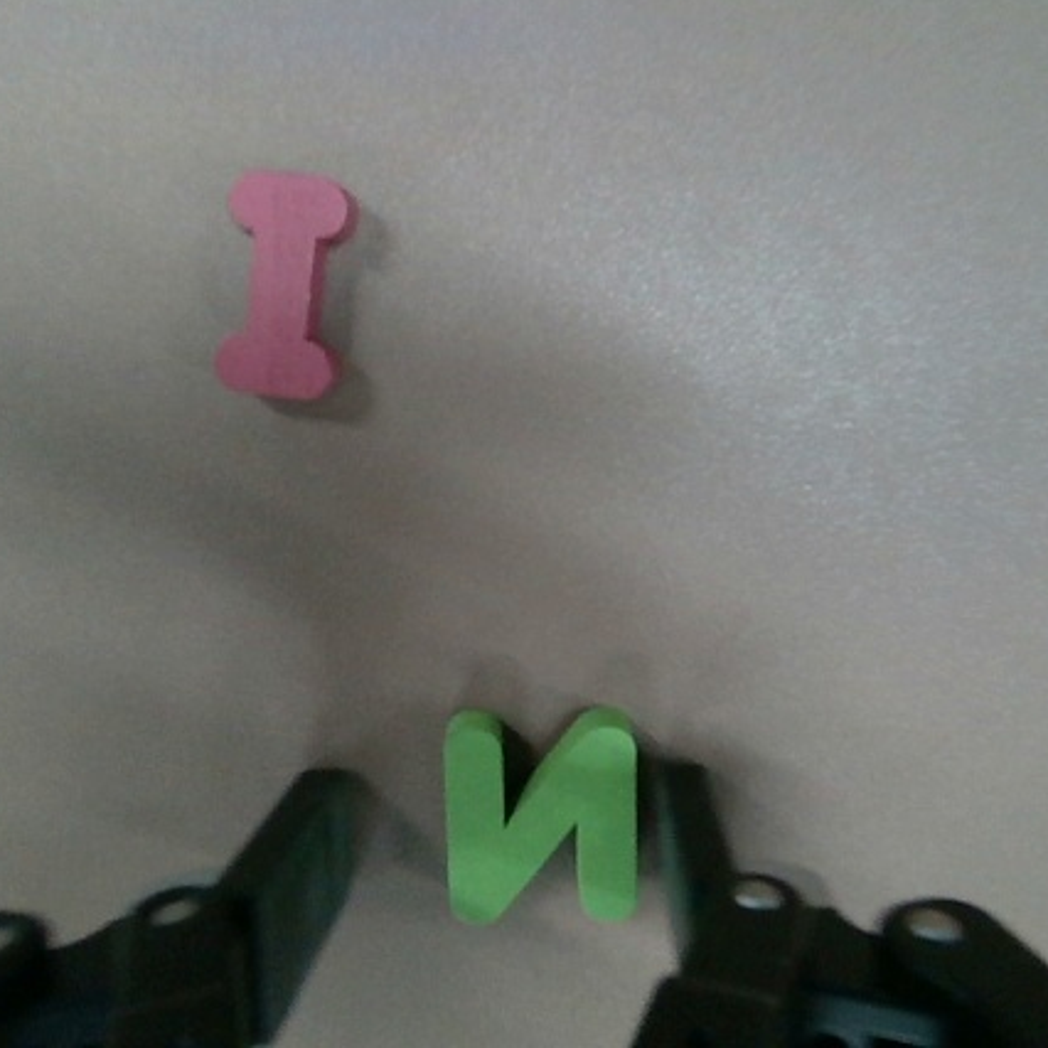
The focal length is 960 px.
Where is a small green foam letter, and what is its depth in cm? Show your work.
Pixel: (576, 790)
Endpoints: (446, 817), (635, 813)
Span in pixels = √((635 − 446)² + (817 − 813)²) = 189 px
Real span ≈ 2.9 cm
Distance = focal length × real span ÷ span in pixels = 960 × 2.9 ÷ 189 = 14.7 cm
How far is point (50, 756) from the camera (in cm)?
15.0
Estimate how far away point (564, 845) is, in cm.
15.2
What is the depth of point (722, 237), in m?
0.14
